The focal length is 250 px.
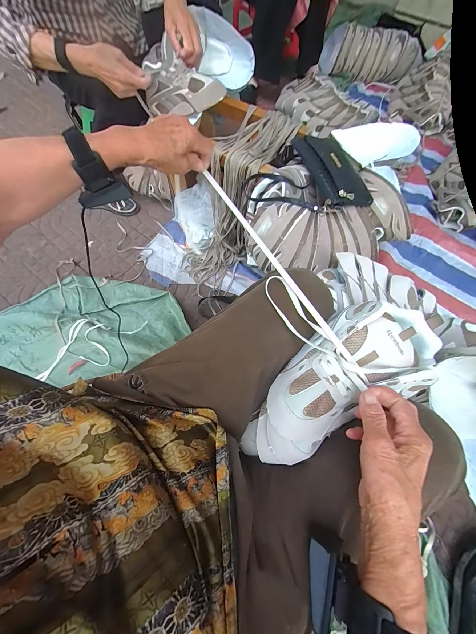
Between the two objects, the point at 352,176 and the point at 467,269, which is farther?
the point at 467,269

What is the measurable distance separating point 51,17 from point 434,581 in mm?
1662

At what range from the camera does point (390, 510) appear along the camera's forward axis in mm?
207

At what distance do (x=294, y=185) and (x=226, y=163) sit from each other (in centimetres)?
21.7

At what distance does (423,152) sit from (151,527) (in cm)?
151.8

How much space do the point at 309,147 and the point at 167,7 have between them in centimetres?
49.5

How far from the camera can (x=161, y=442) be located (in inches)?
11.16

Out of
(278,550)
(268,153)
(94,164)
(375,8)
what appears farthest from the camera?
(375,8)

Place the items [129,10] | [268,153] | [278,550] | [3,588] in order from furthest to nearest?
[129,10] > [268,153] > [278,550] > [3,588]

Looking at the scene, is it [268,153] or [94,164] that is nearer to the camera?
[94,164]

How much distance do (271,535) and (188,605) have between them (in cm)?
12.6

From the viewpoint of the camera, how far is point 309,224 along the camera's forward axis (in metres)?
0.55

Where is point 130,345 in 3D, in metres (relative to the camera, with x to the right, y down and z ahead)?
(-0.319, 0.086, 0.738)

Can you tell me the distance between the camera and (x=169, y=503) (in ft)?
0.80

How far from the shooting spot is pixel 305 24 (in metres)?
1.05

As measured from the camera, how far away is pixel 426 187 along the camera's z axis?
3.248ft

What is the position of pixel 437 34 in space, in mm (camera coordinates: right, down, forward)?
(996, -1410, 1235)

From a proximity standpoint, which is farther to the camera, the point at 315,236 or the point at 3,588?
the point at 315,236

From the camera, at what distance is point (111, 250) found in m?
0.93

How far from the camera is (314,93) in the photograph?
100.5 cm

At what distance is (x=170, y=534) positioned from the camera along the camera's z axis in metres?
0.21

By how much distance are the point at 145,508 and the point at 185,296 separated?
70.4 cm

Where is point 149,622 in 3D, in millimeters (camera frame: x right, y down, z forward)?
(-59, 206, 167)
